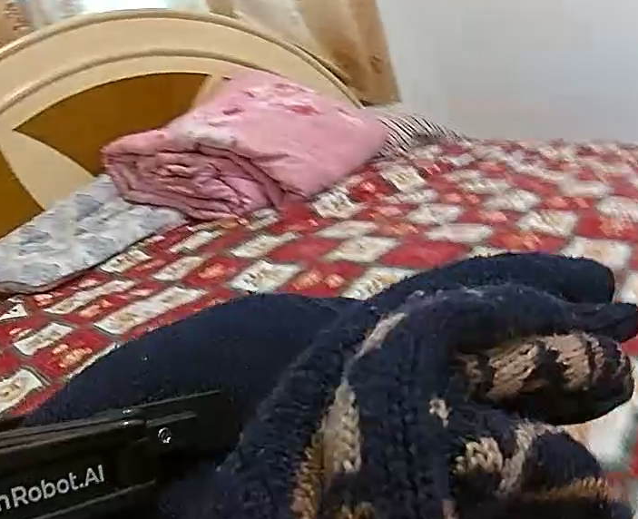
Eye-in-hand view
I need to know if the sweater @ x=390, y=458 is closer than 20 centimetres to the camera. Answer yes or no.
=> Yes.
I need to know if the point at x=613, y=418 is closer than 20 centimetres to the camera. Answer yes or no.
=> No.
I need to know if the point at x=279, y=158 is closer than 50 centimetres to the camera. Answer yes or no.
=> No.
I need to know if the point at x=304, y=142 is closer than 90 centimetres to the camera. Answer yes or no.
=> No.
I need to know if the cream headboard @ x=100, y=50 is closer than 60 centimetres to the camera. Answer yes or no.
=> No.
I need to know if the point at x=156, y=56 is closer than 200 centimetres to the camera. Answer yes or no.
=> Yes.
